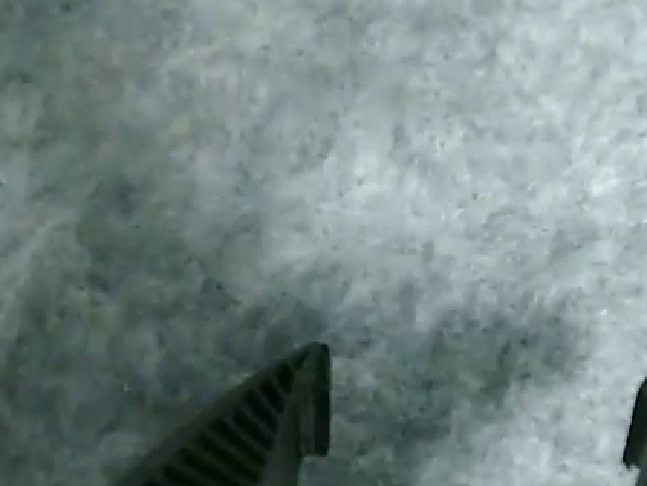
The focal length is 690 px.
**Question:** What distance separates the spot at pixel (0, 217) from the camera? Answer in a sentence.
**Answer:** From where the picture was taken, the spot at pixel (0, 217) is about 5.8 in away.

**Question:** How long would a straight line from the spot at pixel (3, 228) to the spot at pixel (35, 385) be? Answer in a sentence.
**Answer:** The direct distance between the spot at pixel (3, 228) and the spot at pixel (35, 385) works out to 1.3 in.

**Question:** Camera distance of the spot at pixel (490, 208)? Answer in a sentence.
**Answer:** In this image, the depth of the spot at pixel (490, 208) is roughly 5.6 in.

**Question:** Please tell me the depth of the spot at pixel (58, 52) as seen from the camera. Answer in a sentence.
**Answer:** The distance from the camera to the spot at pixel (58, 52) is 6.1 in.

